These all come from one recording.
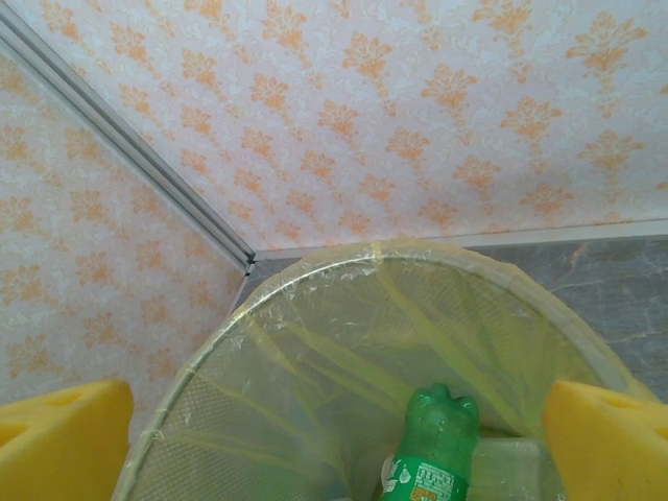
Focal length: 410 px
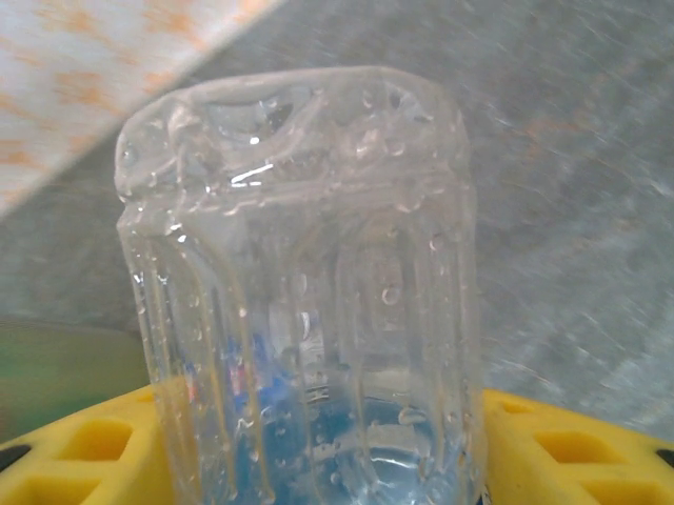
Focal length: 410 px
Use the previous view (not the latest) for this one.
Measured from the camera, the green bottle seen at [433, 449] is 31.6 centimeters away.
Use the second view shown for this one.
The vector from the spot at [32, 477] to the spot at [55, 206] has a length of 54.7 centimeters.
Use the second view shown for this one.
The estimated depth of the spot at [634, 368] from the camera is 22.0 centimeters.
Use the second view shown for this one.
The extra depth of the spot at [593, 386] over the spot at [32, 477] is 16.9 centimeters.
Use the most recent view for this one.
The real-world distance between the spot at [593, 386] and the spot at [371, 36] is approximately 31.0 centimeters.
